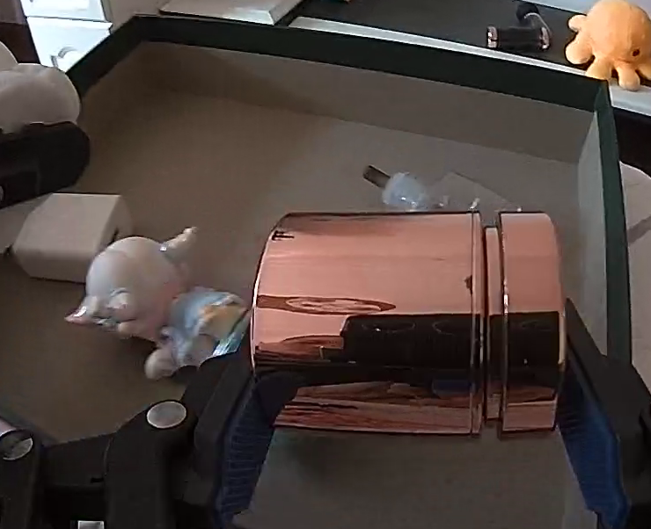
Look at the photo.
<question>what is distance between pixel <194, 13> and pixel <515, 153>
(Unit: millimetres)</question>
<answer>Approximately 947 millimetres.</answer>
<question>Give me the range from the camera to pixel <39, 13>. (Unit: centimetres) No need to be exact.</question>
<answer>Approximately 98 centimetres.</answer>
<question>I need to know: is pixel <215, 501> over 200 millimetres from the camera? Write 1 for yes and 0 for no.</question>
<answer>0</answer>
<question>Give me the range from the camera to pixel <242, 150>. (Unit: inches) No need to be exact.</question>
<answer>Approximately 11 inches.</answer>
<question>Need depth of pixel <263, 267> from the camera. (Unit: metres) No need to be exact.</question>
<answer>Approximately 0.11 metres.</answer>
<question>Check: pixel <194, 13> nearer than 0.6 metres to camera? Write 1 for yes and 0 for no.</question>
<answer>0</answer>
